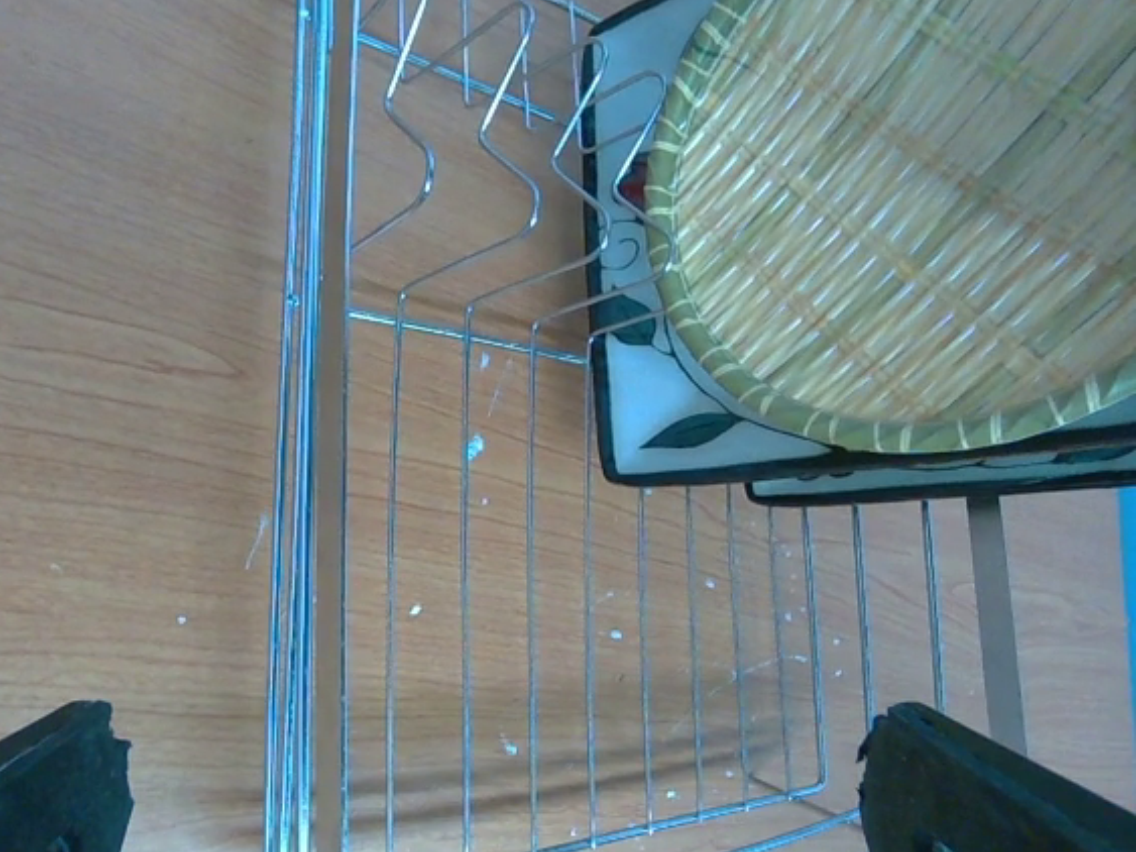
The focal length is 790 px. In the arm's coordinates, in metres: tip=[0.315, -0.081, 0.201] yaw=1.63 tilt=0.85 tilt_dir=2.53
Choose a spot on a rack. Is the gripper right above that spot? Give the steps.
Rack: at (622, 677)
Where the gripper would land: (153, 675)
Error right in the image ≈ 0.201 m
Error up in the image ≈ -0.008 m
Image right, in the arm's axes = (cos(yaw), sin(yaw)) = (cos(1.63), sin(1.63)) = (-0.059, 0.998)
Image up, in the arm's axes = (-sin(yaw), cos(yaw)) = (-0.998, -0.059)
Move = error right × image right + error up × image up = 0.201 × (-0.059, 0.998) + (-0.008) × (-0.998, -0.059) = (-0.004, 0.201) m
New position = tip + move = (0.315, -0.081) + (-0.004, 0.201) = (0.311, 0.120) m
Distance to move = √((-0.004)² + 0.201²) = 0.201 m
Lined up (within 0.02 m)? 0.201 ≥ 0.02, so no
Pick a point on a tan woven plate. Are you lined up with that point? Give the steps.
Tan woven plate: at (949, 186)
Where the gripper would land: (153, 675)
Error right in the image ≈ 0.187 m
Error up in the image ≈ 0.148 m
Image right, in the arm's axes = (cos(yaw), sin(yaw)) = (cos(1.63), sin(1.63)) = (-0.059, 0.998)
Image up, in the arm's axes = (-sin(yaw), cos(yaw)) = (-0.998, -0.059)
Move = error right × image right + error up × image up = 0.187 × (-0.059, 0.998) + 0.148 × (-0.998, -0.059) = (-0.159, 0.178) m
New position = tip + move = (0.315, -0.081) + (-0.159, 0.178) = (0.156, 0.097) m
Distance to move = √((-0.159)² + 0.178²) = 0.239 m
Lined up (within 0.02 m)? 0.239 ≥ 0.02, so no
